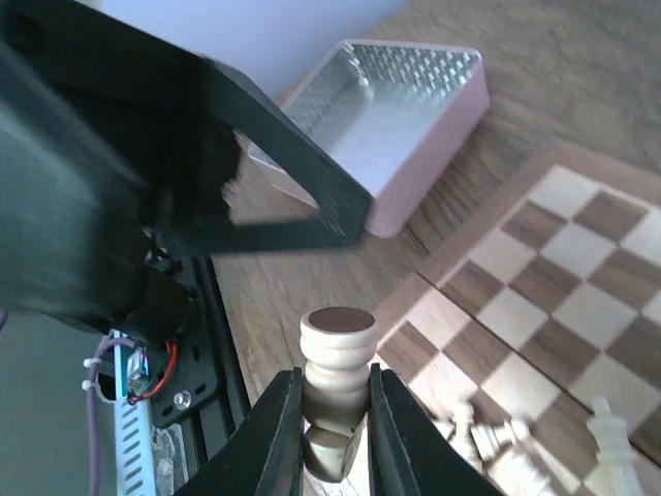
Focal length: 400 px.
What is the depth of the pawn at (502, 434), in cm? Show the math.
True size ≈ 2.7 cm
Endpoints: (477, 445), (527, 425)
Size in pixels = √((527 − 477)² + (445 − 425)²) = 54 px
Depth = focal length × true size ÷ size in pixels = 400 × 2.7 ÷ 54 = 20.0 cm
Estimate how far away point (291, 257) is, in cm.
37.8
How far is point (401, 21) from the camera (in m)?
0.500
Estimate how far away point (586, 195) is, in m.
0.260
